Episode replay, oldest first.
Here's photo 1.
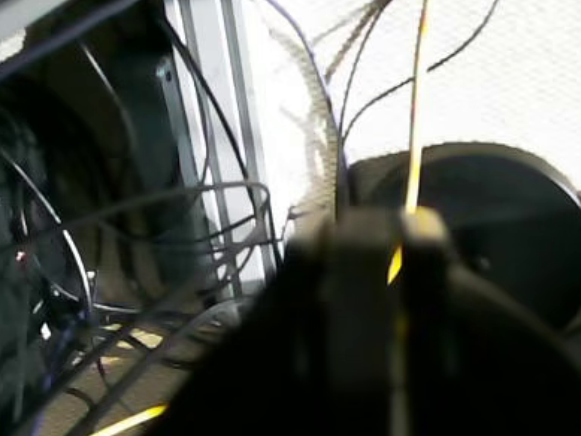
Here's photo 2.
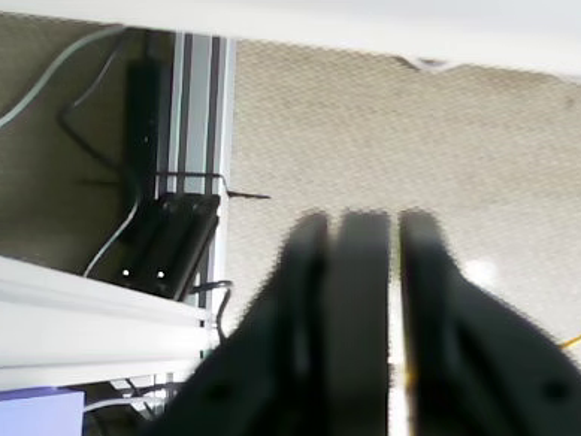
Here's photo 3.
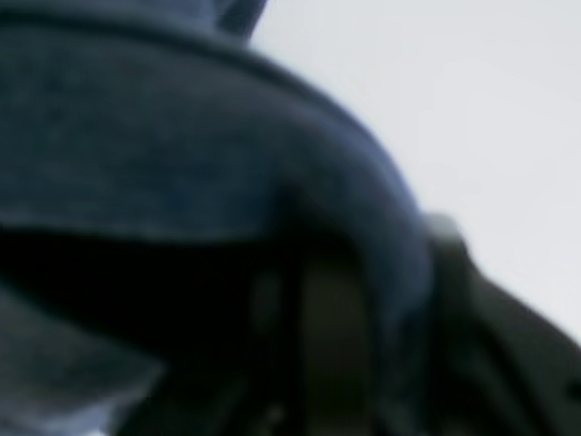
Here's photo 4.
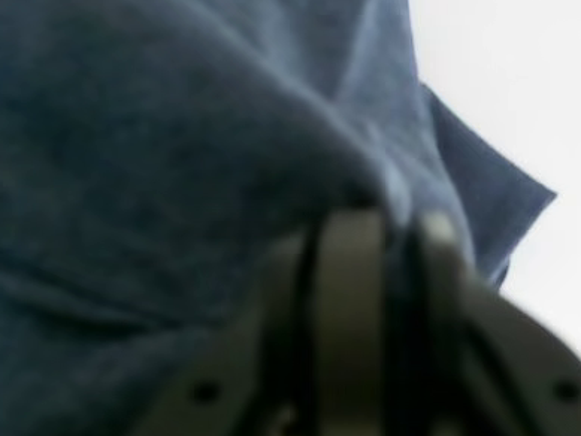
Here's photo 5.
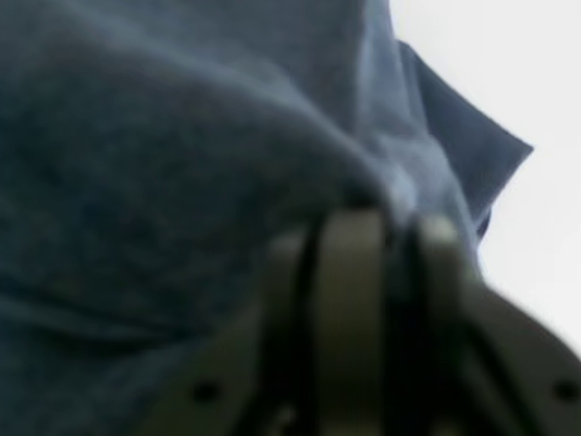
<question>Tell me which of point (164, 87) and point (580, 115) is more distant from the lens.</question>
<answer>point (580, 115)</answer>
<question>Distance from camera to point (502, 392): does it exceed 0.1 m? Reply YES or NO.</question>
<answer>NO</answer>
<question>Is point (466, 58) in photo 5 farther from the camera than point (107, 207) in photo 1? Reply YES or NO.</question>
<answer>NO</answer>
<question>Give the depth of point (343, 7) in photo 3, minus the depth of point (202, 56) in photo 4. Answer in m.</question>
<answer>0.13 m</answer>
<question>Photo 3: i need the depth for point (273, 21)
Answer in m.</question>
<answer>about 0.26 m</answer>
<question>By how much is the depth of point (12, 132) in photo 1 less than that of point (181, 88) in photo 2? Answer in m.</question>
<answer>0.22 m</answer>
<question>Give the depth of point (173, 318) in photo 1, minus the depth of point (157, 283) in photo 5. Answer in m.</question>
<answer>0.63 m</answer>
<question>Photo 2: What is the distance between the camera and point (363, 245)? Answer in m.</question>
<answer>about 0.10 m</answer>
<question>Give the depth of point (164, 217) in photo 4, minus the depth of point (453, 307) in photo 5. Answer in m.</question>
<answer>0.05 m</answer>
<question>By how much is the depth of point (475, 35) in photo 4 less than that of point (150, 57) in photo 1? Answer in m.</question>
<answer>0.36 m</answer>
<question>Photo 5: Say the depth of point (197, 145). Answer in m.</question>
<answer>about 0.12 m</answer>
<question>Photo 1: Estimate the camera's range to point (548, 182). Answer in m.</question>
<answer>about 0.67 m</answer>
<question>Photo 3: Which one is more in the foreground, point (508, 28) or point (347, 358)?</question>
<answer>point (347, 358)</answer>
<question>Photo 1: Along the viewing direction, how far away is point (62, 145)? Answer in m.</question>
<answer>about 0.73 m</answer>
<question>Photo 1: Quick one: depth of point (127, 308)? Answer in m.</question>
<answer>about 0.77 m</answer>
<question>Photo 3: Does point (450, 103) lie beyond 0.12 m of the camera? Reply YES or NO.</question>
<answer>YES</answer>
